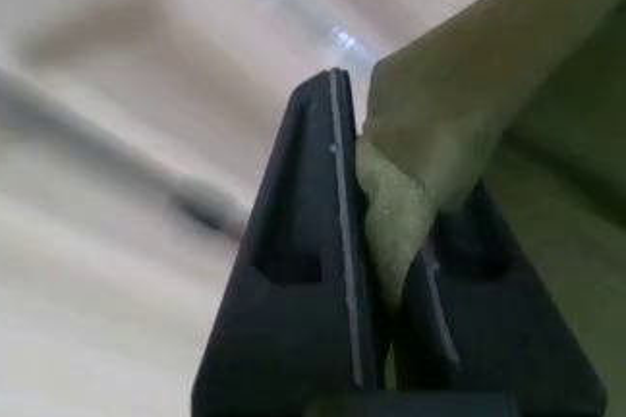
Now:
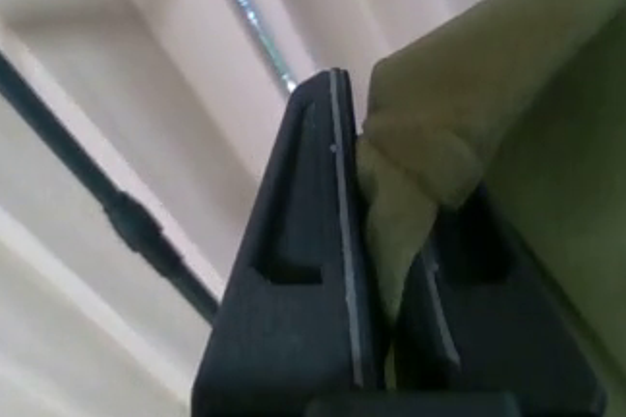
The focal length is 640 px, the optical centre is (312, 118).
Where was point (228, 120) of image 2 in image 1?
[274, 79]
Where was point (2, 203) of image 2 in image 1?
[90, 226]
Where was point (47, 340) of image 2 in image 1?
[180, 339]
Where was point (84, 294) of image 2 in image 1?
[197, 288]
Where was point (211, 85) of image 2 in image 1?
[245, 50]
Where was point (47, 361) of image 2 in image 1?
[188, 358]
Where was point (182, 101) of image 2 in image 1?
[223, 75]
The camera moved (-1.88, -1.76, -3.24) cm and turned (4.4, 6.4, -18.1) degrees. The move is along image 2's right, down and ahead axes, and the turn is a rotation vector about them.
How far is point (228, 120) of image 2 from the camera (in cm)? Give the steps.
Match in image 1: (274, 79)
Lens distortion: small
With the camera's turn undone = (274, 79) rotated by (-4.4, -6.4, 18.1) degrees = (209, 106)
Disparity in x = 209 - 228 = -19 px
Pixels from centre = 209 - 312 = -103 px
Depth = (focal length · move right - pixels from centre · move ahead) / disparity = (640 · (-1.88) - (-103) · (-3.24)) / (-19) = (-1203.2 - 333.72) / (-19) = -1536.92 / (-19) = 80.9 cm
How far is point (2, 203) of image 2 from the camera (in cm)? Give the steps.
Match in image 1: (90, 226)
Lens distortion: small
With the camera's turn undone = (90, 226) rotated by (-4.4, -6.4, 18.1) degrees = (-28, 192)
Disparity in x = -28 - 2 = -30 px
Pixels from centre = -28 - 312 = -340 px
Depth = (focal length · move right - pixels from centre · move ahead) / disparity = (640 · (-1.88) - (-340) · (-3.24)) / (-30) = (-1203.2 - 1101.6) / (-30) = -2304.8 / (-30) = 76.8 cm
